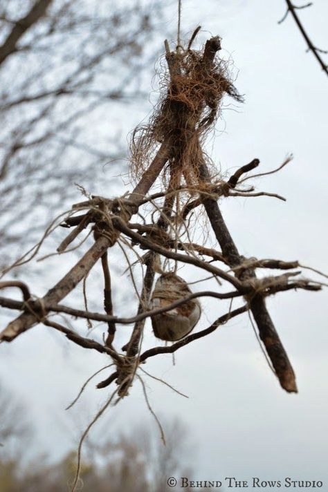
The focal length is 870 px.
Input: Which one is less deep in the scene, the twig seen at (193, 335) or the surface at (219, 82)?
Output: The twig seen at (193, 335)
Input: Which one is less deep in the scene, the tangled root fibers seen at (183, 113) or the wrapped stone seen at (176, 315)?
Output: The wrapped stone
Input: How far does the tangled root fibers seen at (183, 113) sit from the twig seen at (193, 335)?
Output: ~9.4in
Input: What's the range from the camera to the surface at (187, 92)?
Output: ~33.8in
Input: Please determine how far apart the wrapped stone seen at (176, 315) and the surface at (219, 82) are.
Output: ~10.9in
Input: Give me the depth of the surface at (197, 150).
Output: ~33.5in
